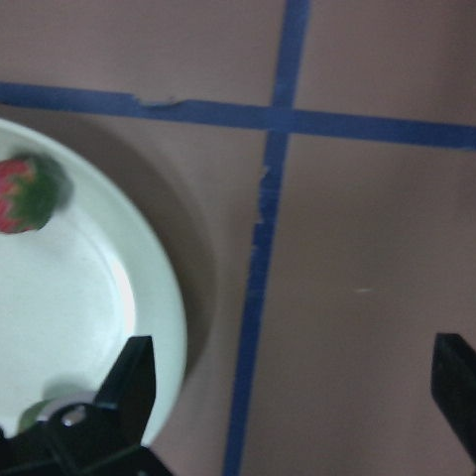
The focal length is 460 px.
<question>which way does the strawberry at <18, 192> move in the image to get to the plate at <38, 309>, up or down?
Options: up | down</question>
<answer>down</answer>
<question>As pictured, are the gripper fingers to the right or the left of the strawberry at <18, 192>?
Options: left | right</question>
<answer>right</answer>
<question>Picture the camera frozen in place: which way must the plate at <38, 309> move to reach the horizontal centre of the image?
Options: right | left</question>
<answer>right</answer>
